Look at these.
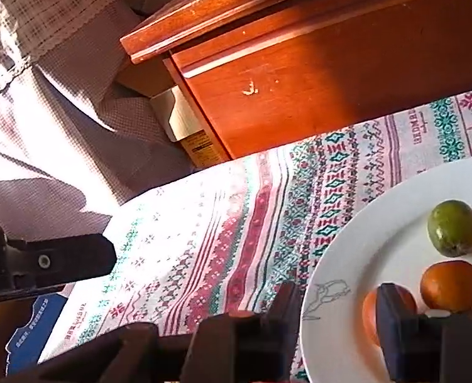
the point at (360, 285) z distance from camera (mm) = 265
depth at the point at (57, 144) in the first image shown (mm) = 615
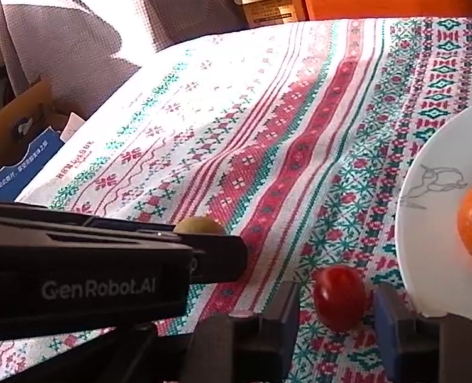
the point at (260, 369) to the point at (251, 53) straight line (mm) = 309
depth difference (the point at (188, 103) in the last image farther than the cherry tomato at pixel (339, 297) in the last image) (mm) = 185
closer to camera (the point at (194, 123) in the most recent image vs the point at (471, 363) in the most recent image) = point at (471, 363) in the most recent image
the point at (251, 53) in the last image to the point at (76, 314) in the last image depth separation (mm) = 271
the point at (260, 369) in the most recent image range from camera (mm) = 93
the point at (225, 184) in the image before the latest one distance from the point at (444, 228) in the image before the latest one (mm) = 238
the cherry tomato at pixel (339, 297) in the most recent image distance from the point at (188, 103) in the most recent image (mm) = 225
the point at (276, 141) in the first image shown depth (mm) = 449
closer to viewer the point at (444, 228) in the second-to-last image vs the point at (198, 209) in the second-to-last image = point at (444, 228) in the second-to-last image
